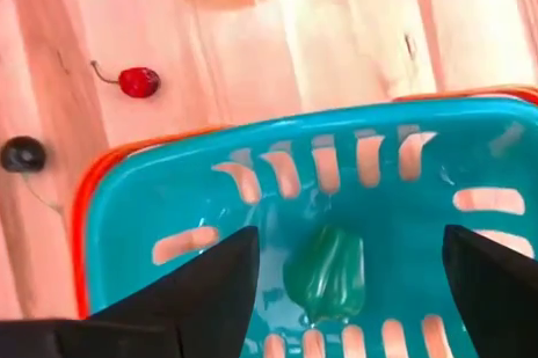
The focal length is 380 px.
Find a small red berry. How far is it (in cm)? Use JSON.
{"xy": [139, 81], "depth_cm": 23.8}
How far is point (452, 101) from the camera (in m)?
0.145
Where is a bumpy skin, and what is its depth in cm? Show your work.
Pixel: (325, 269)
Edge pixels: (321, 230), (326, 319)
Size in the image = √((326 - 321)² + (319 - 230)²) = 89 px
Physical size ≈ 5.5 cm
Depth = focal length × physical size / size in the image = 380 × 5.5 / 89 = 23.5 cm
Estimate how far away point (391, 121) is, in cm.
14.6
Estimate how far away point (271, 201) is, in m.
0.248
